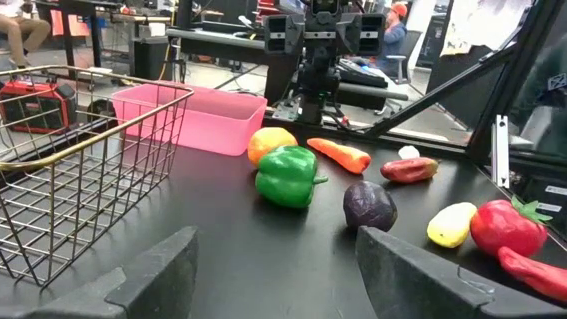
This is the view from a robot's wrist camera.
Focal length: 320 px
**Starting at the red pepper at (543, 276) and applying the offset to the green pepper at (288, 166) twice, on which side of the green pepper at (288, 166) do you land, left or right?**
left

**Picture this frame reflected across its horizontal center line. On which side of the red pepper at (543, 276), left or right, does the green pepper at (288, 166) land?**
left

